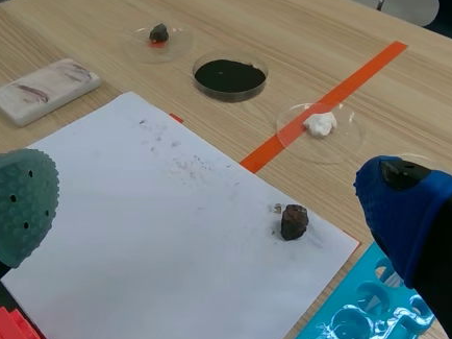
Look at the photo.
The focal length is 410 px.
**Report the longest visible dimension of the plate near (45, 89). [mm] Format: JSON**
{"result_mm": 100}

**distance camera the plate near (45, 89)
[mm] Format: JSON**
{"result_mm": 430}

